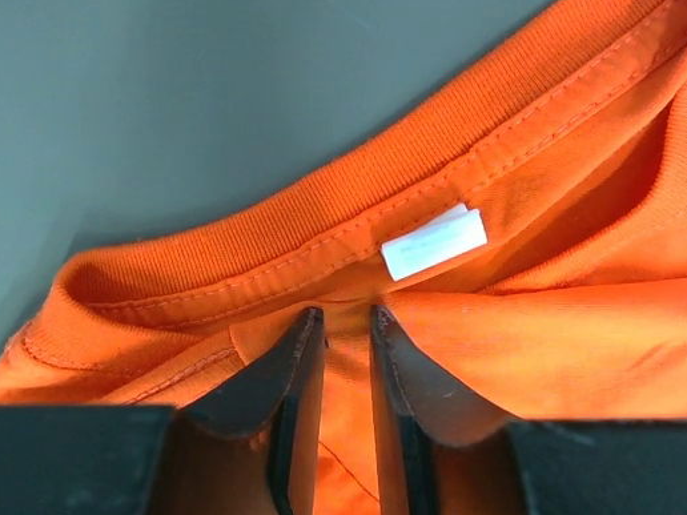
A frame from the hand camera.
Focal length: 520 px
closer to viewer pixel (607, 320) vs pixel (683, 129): Pixel (683, 129)
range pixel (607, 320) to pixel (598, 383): 1 inch
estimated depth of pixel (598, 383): 7 inches
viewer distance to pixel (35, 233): 5 inches
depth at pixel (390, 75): 5 inches
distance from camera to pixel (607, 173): 5 inches
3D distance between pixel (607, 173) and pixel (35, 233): 6 inches
